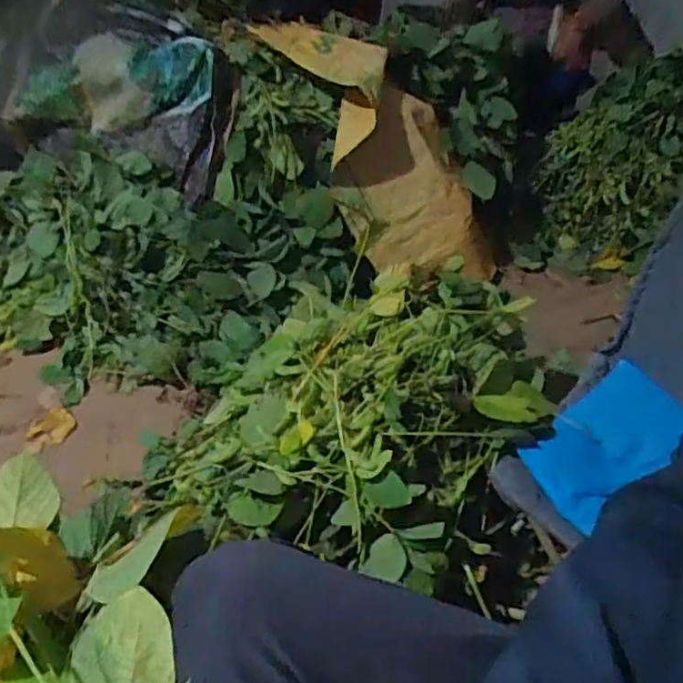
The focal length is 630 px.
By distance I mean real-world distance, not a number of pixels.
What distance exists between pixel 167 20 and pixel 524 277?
1159 mm

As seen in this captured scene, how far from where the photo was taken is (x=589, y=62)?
2.451 m

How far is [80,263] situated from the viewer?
1.400 meters

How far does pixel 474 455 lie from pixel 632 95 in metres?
1.530

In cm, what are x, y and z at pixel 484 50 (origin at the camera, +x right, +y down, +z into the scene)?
(42.4, -86.5, 186.0)

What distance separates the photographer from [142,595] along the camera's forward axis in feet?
1.419

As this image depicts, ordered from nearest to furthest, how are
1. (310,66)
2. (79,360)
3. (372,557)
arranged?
1. (372,557)
2. (79,360)
3. (310,66)

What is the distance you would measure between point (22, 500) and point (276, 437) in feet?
1.115

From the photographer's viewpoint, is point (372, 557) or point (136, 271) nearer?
point (372, 557)

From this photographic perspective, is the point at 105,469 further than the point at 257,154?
No

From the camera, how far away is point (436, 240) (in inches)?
63.96

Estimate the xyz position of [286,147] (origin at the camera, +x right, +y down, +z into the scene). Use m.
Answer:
(-0.136, -0.474, 1.534)

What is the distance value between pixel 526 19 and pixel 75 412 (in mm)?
1905

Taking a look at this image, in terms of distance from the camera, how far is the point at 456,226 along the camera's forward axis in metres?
1.638

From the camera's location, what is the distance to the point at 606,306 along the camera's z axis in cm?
166.4

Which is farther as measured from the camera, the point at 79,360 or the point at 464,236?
the point at 464,236

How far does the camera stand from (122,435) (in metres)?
1.210

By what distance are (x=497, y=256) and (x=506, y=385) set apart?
3.069 ft

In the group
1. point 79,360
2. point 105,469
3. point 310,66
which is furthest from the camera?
point 310,66

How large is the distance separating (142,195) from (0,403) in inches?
23.19

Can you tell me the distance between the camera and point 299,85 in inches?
60.85

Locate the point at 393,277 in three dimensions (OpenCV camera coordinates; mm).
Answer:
(87, -107, 1049)

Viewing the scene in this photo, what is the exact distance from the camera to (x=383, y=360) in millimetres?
898
